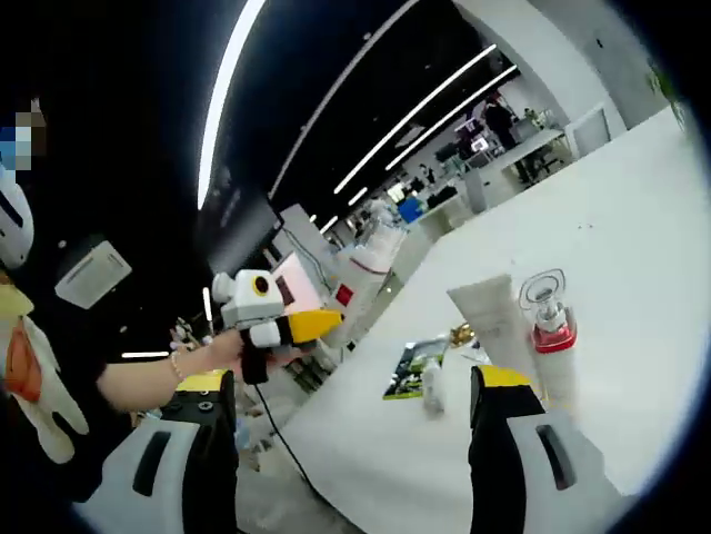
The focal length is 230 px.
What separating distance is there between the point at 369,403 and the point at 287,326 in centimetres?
32.1

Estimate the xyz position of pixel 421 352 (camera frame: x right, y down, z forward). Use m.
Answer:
(0.147, 0.176, 0.459)

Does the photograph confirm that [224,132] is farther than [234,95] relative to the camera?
Yes

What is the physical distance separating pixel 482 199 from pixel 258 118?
247.9cm

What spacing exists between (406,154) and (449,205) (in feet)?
9.740

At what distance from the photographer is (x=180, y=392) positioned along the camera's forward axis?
7.1cm

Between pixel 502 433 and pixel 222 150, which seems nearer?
pixel 502 433

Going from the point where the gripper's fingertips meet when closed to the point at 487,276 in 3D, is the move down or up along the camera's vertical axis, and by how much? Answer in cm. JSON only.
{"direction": "up", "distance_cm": 3.5}

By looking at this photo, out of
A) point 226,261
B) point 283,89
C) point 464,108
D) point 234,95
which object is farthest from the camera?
point 464,108

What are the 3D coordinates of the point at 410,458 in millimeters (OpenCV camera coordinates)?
(80, 258, 235)

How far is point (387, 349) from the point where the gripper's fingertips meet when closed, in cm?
48.3

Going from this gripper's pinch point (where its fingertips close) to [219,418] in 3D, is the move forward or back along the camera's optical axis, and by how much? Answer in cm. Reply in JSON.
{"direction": "back", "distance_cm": 6.4}

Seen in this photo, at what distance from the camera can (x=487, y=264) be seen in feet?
1.888

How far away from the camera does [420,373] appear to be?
0.399m

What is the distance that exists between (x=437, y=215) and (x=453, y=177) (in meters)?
2.576

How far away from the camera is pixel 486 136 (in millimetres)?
3628

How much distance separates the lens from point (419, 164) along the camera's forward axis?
4.966 m

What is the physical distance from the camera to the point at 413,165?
5028 millimetres

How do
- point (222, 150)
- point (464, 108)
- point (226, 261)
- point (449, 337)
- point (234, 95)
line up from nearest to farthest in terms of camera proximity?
point (449, 337)
point (226, 261)
point (234, 95)
point (222, 150)
point (464, 108)

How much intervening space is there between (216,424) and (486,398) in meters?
0.104

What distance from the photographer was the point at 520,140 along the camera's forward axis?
2.398m

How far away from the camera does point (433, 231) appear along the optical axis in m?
2.703

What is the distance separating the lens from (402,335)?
1.944 ft

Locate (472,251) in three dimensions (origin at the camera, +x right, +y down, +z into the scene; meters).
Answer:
(0.410, -0.056, 0.724)

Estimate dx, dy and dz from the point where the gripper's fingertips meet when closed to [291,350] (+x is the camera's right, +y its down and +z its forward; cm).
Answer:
(-7.3, 3.0, 10.0)

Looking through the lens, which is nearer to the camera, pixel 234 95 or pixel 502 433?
pixel 502 433

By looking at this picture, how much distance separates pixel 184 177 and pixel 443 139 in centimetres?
505.5
